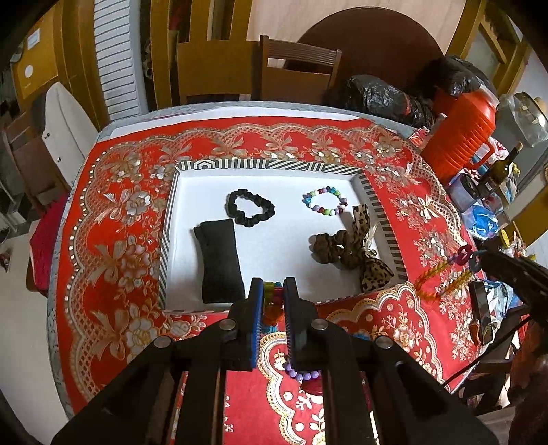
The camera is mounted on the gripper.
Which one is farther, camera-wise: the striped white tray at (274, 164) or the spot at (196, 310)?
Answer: the striped white tray at (274, 164)
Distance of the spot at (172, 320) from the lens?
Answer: around 0.217 m
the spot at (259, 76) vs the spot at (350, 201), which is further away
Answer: the spot at (259, 76)
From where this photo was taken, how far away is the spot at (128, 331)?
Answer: around 0.194 m
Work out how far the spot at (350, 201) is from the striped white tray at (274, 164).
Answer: around 0.153 m
